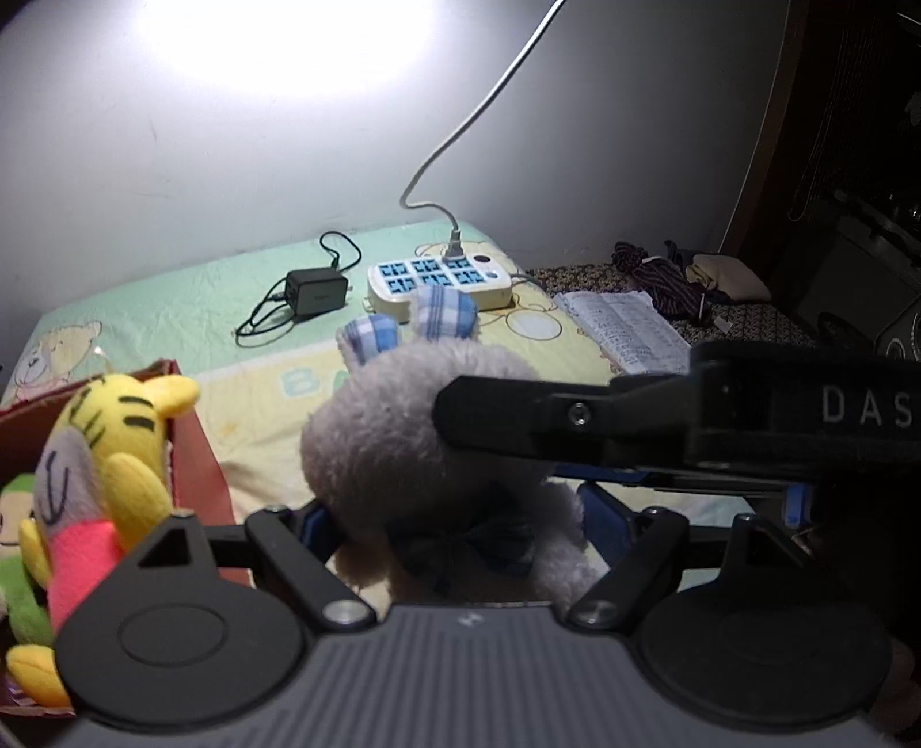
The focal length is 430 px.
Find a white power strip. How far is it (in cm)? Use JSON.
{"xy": [478, 276], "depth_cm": 50.2}
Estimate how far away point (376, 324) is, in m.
0.18
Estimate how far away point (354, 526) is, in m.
0.11
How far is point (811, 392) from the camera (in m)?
0.05
